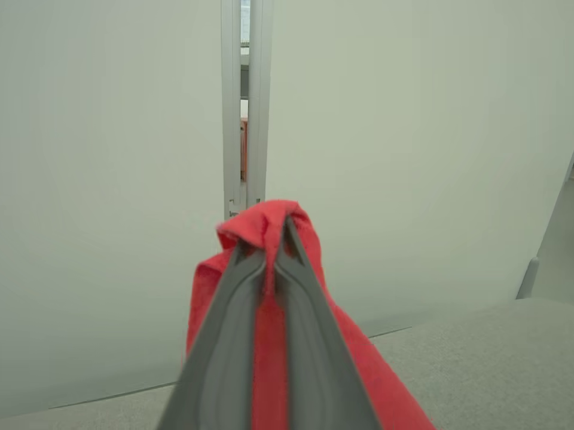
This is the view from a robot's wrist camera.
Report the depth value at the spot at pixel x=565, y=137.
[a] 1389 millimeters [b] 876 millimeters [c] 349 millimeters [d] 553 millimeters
b
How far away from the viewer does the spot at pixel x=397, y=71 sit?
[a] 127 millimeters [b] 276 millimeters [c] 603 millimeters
c
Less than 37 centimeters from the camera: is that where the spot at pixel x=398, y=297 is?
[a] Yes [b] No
b
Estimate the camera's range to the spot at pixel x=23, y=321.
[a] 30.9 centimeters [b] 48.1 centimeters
b
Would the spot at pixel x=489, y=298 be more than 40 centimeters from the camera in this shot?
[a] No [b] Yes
b
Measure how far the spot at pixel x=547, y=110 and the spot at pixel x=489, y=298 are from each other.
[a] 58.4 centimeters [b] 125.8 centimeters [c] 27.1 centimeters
a
